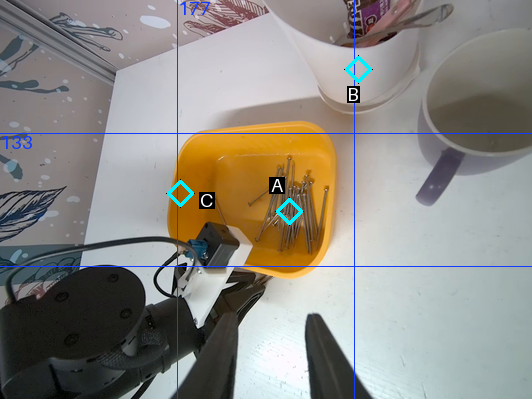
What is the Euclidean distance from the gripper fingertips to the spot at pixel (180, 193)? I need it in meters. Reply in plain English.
Distance is 0.291 meters.
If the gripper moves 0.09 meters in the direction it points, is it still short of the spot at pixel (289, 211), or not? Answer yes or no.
yes
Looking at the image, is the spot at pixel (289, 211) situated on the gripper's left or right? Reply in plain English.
Right, as far as I can tell.
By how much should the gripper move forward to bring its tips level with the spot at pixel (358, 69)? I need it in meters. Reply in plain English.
0.161 meters more.
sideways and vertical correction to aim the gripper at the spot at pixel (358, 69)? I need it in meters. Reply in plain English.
Translate 0.076 meters right and 0.094 meters up.
